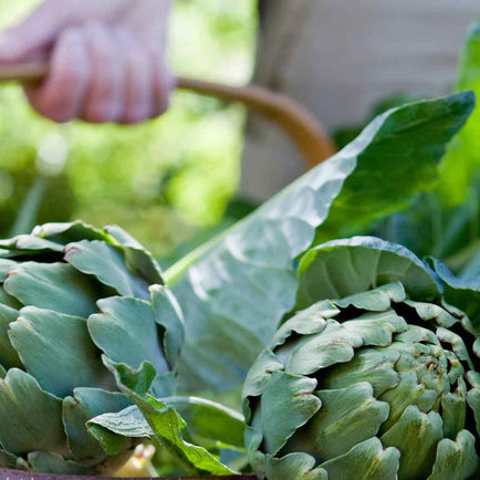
Of the green artichoke at pixel 376,418 and the basket handle at pixel 22,72, nearest the camera position is the green artichoke.
